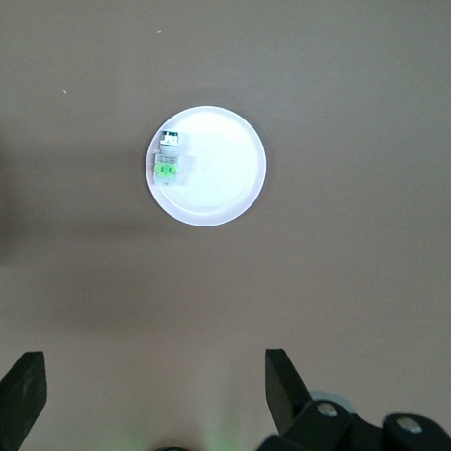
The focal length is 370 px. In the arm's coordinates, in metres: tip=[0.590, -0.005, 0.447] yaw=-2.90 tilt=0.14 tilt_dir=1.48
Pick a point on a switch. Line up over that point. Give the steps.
Switch: pixel (168, 156)
Spot straight below the gripper: (183, 188)
Gap right in the picture ≈ -0.023 m
Gap up in the picture ≈ 0.053 m
Picture right, in the arm's axes = (cos(yaw), sin(yaw)) = (cos(-2.90), sin(-2.90)) = (-0.971, -0.239)
Picture up, in the arm's axes = (-sin(yaw), cos(yaw)) = (0.239, -0.971)
Move = gap right × picture right + gap up × picture up = -0.023 × (-0.971, -0.239) + 0.053 × (0.239, -0.971) = (0.035, -0.046) m
Goal = tip + move = (0.590, -0.005) + (0.035, -0.046) = (0.625, -0.051) m
Distance to move = √(0.035² + (-0.046)²) = 0.058 m
Lined up before the move (within 0.02 m)? 0.058 ≥ 0.02, so no
